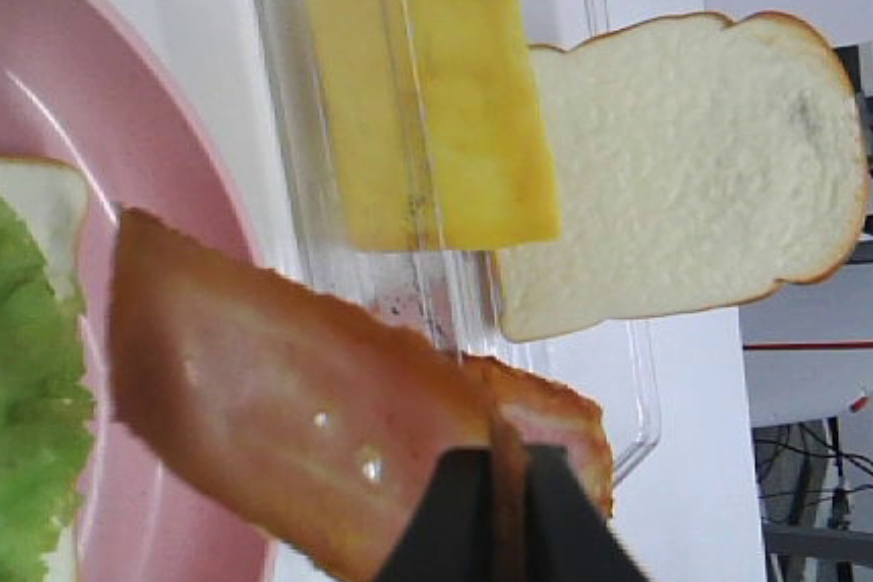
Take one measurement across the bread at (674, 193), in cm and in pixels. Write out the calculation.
True span: about 10.1 cm
Edge pixels: (645, 23), (695, 309)
Apparent span = sqrt((695 - 645)^2 + (309 - 23)^2) = 290 px
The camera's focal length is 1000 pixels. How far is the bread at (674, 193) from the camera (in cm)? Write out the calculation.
Depth = focal length * true span / apparent span = 1000 * 10.1 / 290 = 34.8 cm
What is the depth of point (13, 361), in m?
0.18
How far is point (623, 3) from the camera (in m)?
0.52
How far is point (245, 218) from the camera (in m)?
0.22
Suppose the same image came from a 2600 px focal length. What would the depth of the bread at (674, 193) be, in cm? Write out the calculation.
Depth = focal length * true span / apparent span = 2600 * 10.1 / 290 = 90.6 cm
